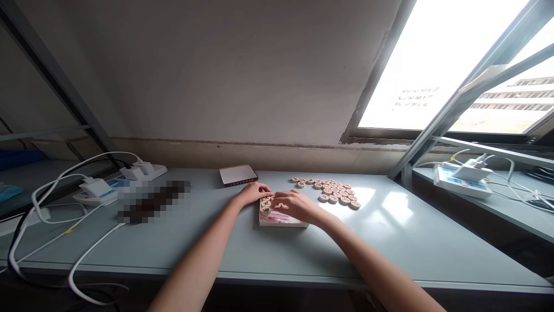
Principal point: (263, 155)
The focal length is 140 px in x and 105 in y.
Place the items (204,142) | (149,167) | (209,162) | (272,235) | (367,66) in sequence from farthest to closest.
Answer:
(209,162) > (204,142) > (149,167) > (367,66) > (272,235)

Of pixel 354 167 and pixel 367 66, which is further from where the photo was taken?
pixel 354 167

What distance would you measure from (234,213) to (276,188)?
18.1 centimetres

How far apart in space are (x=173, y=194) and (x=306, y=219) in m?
0.409

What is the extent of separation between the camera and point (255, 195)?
36.0 cm

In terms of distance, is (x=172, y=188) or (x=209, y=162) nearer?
(x=172, y=188)

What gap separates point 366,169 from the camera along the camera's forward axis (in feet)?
1.978

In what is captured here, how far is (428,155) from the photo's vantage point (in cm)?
57.2

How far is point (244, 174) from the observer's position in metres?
0.496

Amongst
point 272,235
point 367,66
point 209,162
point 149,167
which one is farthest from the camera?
point 209,162

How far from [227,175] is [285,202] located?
268mm

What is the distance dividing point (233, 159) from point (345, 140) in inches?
19.40

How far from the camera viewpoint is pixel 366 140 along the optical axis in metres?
0.557

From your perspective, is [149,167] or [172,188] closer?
[172,188]

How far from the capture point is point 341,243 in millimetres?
249

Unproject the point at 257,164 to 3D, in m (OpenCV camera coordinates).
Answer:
(-0.030, 0.057, 0.645)

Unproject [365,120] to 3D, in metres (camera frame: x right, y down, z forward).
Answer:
(3.878, -1.764, 5.145)

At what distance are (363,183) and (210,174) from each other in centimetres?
67.7

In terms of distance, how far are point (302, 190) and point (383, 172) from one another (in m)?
0.424

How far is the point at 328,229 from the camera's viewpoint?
0.862 feet

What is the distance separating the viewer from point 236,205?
318mm

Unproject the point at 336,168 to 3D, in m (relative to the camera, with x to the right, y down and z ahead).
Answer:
(0.331, 0.076, 0.618)

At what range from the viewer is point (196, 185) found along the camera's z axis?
0.461 meters
